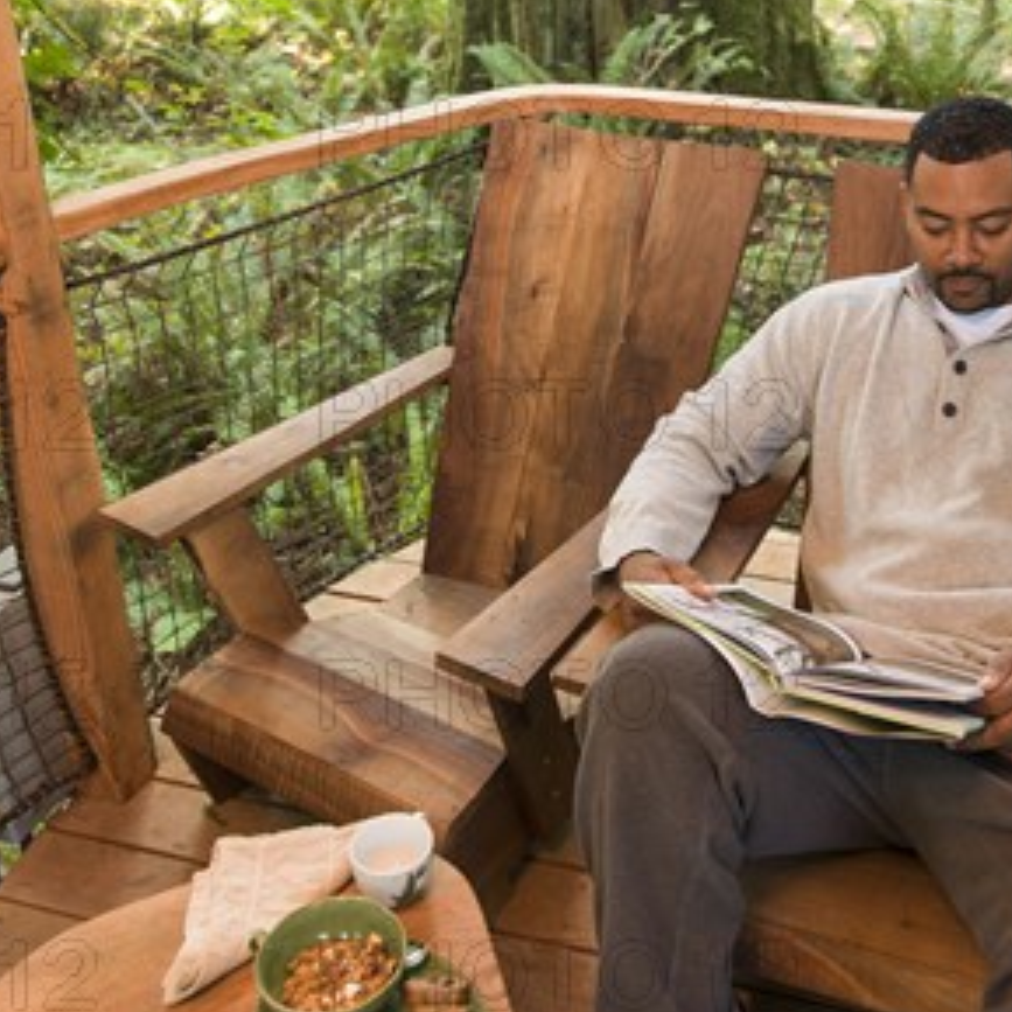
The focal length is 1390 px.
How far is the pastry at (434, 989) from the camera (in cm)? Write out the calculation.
Opposite edges: (404, 988), (472, 990)
Physical size ≈ 7.6 cm
Size in the image = √((472 - 404)² + (990 - 988)²) = 68 px
Distance = focal length · physical size / size in the image = 1390 · 7.6 / 68 = 155.4 cm
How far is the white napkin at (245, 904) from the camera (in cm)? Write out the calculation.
Opposite edges: (163, 975), (352, 832)
Physical size ≈ 29.5 cm
Size in the image = √((352 - 163)² + (975 - 832)²) = 237 px
Distance = focal length · physical size / size in the image = 1390 · 29.5 / 237 = 173.0 cm
